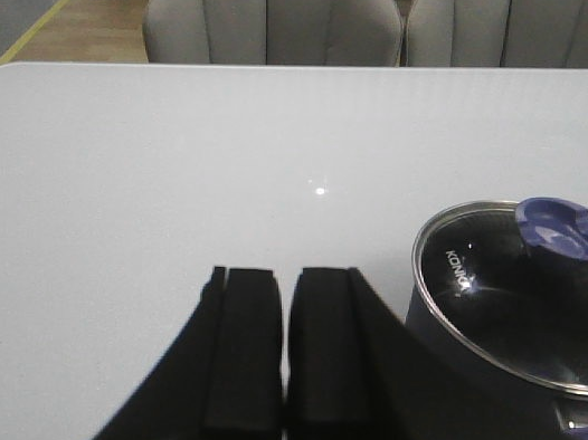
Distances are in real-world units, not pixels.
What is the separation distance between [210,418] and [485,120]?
0.739 m

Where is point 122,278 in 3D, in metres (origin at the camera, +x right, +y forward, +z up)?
(-0.151, 0.486, -0.051)

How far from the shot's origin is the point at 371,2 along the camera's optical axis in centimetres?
101.6

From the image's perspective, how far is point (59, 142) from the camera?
644 mm

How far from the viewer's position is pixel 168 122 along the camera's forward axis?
69.9 cm

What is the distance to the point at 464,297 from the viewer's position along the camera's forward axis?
360mm

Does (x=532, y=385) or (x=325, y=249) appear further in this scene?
(x=325, y=249)

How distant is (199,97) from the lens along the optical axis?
0.755 m

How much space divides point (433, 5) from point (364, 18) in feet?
0.452

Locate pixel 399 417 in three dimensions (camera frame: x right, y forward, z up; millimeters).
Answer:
(12, 67, -23)

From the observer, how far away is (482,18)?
1.111 metres

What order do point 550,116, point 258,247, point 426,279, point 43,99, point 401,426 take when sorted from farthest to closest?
1. point 550,116
2. point 43,99
3. point 258,247
4. point 426,279
5. point 401,426

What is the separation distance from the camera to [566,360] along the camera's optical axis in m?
0.331

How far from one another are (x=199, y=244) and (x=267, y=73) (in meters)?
0.397

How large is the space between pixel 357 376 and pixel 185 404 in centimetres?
2.7

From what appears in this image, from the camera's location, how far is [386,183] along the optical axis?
24.22 inches

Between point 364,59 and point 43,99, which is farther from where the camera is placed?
point 364,59

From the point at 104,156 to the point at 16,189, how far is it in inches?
3.93

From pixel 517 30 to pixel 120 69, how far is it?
2.676 ft

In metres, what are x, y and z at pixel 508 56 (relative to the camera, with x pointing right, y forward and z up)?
(0.456, 1.159, 0.349)

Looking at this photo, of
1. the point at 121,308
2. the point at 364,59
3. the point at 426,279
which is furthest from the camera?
the point at 364,59

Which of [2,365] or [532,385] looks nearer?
[532,385]

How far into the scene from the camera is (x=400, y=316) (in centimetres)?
46.5
